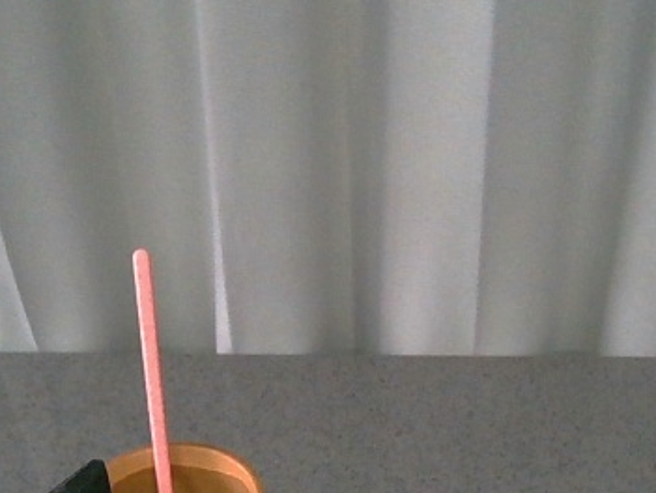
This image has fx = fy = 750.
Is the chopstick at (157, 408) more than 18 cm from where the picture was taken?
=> Yes.
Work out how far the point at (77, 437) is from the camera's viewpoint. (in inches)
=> About 21.7 in.
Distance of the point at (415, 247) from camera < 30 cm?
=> No.
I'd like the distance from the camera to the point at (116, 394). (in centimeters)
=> About 59.9 cm.
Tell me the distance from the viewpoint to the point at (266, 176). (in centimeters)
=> About 58.3 cm.
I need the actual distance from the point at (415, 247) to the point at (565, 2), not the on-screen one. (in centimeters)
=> About 21.0 cm.
